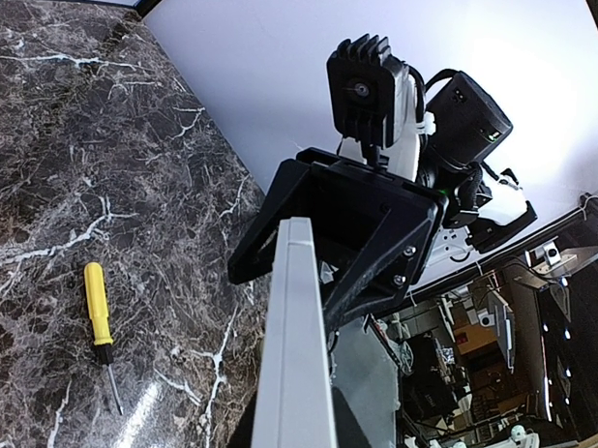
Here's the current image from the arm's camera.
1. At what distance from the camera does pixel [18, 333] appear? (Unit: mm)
192mm
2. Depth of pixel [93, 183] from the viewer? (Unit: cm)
33.3cm
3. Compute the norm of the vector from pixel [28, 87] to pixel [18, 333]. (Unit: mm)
283mm
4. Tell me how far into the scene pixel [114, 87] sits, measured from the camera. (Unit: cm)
42.6cm
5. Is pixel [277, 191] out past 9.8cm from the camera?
yes
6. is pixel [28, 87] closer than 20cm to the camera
no
